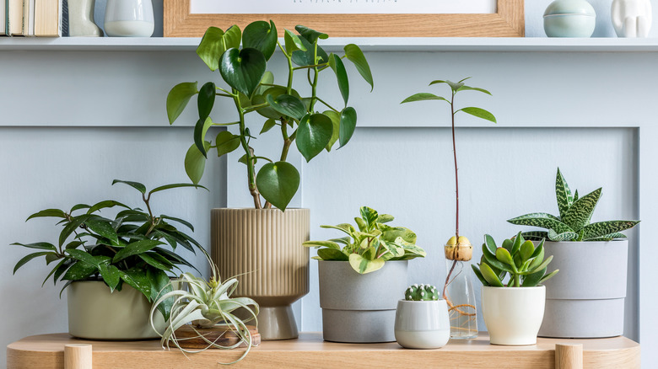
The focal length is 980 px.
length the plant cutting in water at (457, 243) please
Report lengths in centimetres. 39.0
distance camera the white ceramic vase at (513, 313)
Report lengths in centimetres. 139.7
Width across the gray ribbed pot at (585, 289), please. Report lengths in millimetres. 148
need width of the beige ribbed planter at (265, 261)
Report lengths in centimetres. 13.4
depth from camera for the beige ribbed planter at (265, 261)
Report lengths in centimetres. 144.4
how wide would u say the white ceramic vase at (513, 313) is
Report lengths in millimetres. 86
